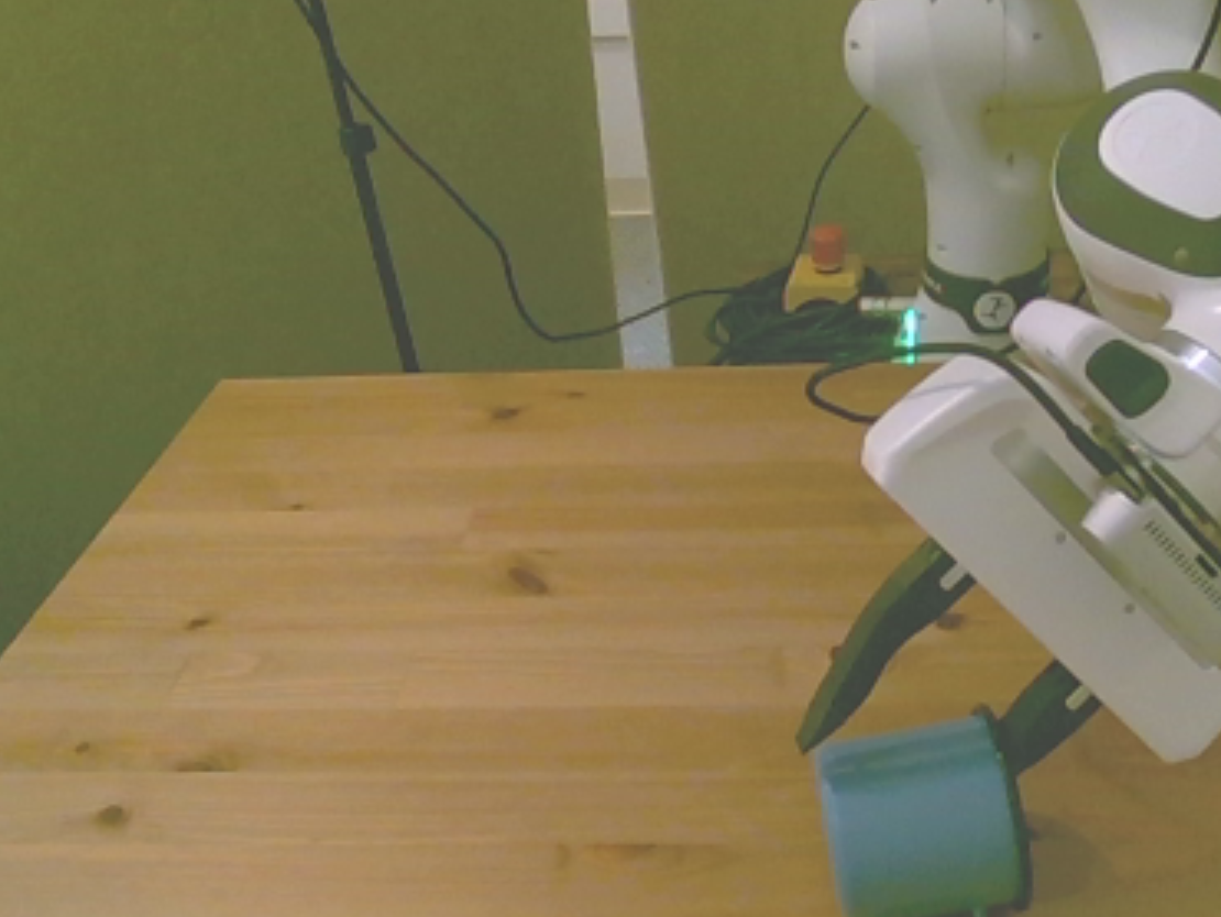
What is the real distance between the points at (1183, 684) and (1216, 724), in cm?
2.5
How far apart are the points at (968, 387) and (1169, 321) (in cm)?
9.8
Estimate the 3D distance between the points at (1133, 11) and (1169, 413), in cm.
28.4
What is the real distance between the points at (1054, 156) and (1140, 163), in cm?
4.5
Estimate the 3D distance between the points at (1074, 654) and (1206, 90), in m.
0.23
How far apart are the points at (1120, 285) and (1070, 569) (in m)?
0.13
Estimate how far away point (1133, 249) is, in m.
0.52
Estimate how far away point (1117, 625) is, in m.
0.53
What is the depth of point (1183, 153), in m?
0.51
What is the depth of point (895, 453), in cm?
49.0
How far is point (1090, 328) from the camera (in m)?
0.48
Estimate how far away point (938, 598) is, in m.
0.52
